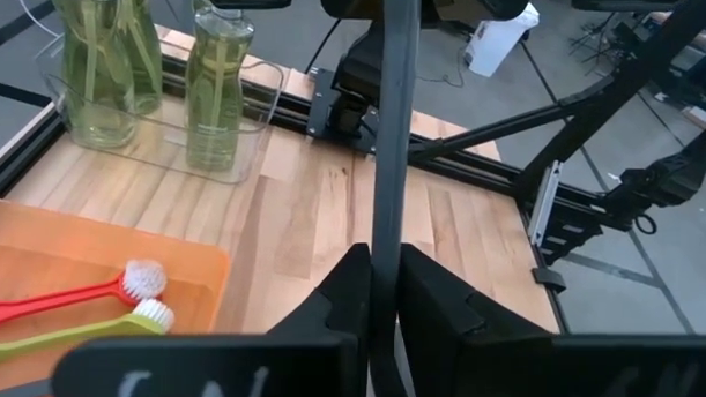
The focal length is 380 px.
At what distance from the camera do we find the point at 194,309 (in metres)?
0.39

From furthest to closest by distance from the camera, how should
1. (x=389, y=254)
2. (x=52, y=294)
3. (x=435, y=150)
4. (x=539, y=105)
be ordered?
(x=539, y=105)
(x=435, y=150)
(x=52, y=294)
(x=389, y=254)

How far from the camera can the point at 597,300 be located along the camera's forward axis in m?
1.87

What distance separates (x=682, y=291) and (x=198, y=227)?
2.77 m

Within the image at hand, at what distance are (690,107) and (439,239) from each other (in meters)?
5.36

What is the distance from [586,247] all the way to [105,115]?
7.757 ft

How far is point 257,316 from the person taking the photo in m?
0.41

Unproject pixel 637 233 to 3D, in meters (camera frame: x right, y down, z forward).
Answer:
(1.849, 0.229, 2.417)

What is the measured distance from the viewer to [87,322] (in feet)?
1.13

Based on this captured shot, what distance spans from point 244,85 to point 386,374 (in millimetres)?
616

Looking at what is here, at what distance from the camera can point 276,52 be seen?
240.5 centimetres

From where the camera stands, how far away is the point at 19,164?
40.5cm

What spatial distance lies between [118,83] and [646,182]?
0.89 m

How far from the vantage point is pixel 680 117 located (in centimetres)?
433.8

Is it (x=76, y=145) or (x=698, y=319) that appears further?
(x=698, y=319)

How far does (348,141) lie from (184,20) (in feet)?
6.49

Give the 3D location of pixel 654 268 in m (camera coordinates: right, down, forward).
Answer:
(1.808, 0.419, 2.227)

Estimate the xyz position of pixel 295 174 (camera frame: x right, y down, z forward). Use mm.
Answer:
(-87, -36, 563)

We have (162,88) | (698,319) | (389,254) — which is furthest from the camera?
(698,319)

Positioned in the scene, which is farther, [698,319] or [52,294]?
[698,319]

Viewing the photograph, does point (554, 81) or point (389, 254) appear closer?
point (389, 254)

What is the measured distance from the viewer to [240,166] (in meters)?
0.53

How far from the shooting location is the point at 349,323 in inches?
2.46
